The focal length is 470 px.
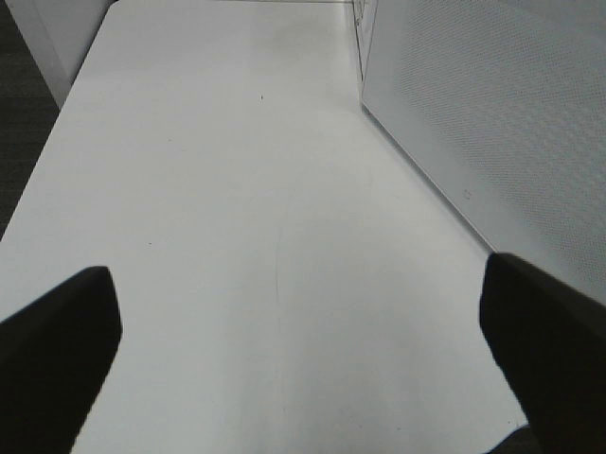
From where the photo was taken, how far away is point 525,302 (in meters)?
0.102

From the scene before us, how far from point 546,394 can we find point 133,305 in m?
0.357

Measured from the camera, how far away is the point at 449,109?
407mm

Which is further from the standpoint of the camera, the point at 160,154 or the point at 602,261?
the point at 160,154

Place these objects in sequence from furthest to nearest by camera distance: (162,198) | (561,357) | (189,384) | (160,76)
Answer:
(160,76) > (162,198) > (189,384) > (561,357)

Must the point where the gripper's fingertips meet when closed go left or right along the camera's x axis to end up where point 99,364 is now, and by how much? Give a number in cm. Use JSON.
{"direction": "left", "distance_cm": 4.8}

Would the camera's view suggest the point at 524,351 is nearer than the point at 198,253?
Yes

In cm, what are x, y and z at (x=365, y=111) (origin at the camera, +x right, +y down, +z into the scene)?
(7.6, -11.3, 55.5)

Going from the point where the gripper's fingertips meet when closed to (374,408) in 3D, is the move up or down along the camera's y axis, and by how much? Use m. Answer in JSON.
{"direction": "down", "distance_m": 0.117}

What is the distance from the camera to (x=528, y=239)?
375mm

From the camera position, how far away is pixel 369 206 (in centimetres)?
46.5

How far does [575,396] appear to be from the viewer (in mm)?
87

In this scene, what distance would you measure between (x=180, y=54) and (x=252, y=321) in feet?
1.295

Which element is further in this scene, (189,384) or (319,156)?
(319,156)

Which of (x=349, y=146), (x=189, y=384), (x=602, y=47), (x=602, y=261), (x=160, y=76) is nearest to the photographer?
(x=602, y=47)

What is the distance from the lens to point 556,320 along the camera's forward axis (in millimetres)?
92

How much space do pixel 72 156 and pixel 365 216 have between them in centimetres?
31.5

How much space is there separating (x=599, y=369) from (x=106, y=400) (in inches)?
13.77

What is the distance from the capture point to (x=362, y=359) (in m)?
0.369

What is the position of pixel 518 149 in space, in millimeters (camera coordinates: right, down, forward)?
(161, -42, 350)

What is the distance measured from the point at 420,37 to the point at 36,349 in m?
0.396

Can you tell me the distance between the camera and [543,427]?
0.324 ft

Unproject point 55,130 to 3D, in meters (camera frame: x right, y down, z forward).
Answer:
(-0.275, -0.085, 0.527)

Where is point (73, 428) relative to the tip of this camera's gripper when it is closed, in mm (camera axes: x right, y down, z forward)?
(-49, 16, -20)

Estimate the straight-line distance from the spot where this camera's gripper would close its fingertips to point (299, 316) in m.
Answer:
0.277

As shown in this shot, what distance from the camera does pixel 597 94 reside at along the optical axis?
27.8cm

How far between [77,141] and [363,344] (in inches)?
14.71
